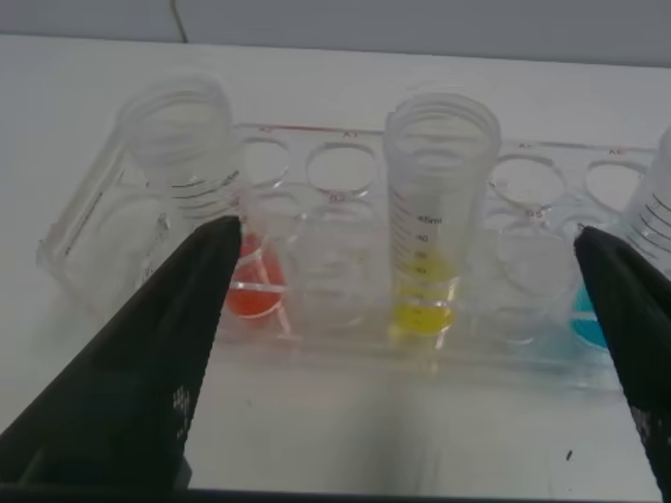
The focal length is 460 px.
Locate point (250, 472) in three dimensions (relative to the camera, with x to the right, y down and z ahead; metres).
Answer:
(-0.034, 0.091, 0.188)

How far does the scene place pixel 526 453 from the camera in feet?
0.590

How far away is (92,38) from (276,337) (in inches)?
12.82

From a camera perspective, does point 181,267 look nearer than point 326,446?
Yes

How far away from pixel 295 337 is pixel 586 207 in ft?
0.587

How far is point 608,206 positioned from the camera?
24.9cm

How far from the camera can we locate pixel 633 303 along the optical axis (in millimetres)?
89

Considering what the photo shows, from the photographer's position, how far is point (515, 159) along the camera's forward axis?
276 mm

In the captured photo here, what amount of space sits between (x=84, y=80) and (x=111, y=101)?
0.038 m

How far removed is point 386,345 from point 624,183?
17.8 centimetres

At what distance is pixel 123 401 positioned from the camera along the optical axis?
0.239 feet

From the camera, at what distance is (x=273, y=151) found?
0.990 ft

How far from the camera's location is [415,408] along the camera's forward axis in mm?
196

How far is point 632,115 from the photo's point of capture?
294mm

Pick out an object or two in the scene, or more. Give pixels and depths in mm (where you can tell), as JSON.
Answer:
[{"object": "red-orange tube", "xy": [185, 182], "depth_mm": 131}, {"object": "clear rack", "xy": [344, 329]}, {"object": "yellow-pigment test tube", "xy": [436, 210]}]

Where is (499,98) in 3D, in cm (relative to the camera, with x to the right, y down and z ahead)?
(11.6, -10.8, 31.3)

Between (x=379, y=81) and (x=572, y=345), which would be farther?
(x=379, y=81)

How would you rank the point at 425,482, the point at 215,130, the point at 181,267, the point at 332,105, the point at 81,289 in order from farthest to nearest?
the point at 332,105, the point at 81,289, the point at 425,482, the point at 215,130, the point at 181,267
